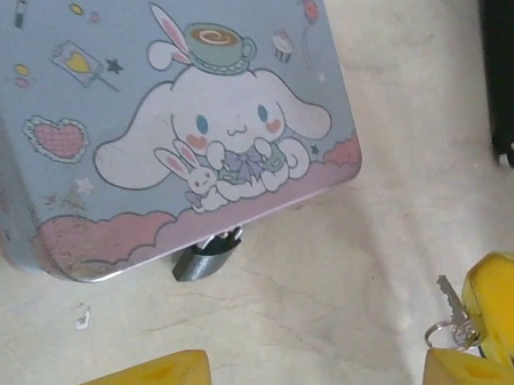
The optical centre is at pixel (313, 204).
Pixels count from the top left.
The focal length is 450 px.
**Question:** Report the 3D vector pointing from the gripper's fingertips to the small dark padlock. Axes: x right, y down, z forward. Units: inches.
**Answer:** (-2.3, -0.2, 5.9)

